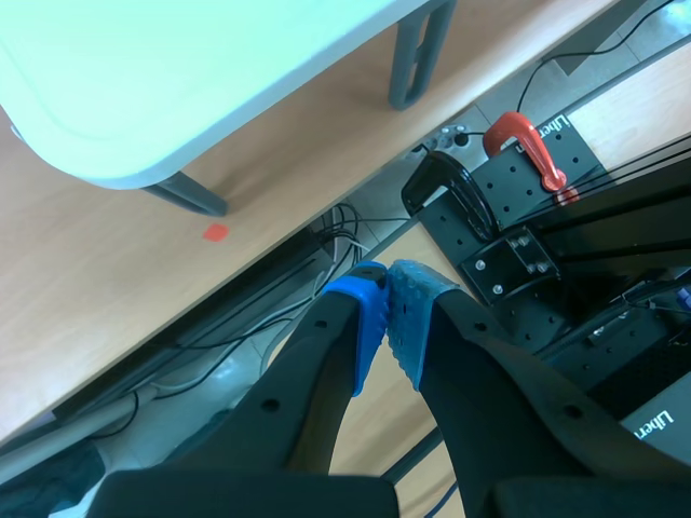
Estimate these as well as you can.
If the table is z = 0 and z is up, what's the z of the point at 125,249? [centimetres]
0 centimeters
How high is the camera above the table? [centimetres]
46 centimeters
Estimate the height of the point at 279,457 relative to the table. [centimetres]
40 centimeters
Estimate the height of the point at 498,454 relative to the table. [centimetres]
38 centimeters
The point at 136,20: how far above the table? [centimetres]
23 centimeters
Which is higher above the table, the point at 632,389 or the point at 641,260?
the point at 641,260
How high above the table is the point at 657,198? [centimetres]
20 centimeters
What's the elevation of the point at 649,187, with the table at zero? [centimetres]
21 centimeters
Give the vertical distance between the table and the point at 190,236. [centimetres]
0 centimeters
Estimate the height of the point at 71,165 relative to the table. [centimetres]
23 centimeters
